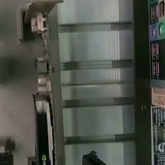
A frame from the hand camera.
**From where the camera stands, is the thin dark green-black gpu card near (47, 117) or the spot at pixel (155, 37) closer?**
The thin dark green-black gpu card near (47, 117)

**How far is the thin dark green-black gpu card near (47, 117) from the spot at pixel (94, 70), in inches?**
4.1 in

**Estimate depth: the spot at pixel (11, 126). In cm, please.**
27.4 cm

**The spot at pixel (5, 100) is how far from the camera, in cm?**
27.1 cm

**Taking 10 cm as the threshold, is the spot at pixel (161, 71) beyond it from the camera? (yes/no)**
Yes

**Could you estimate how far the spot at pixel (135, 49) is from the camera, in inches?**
10.9 in

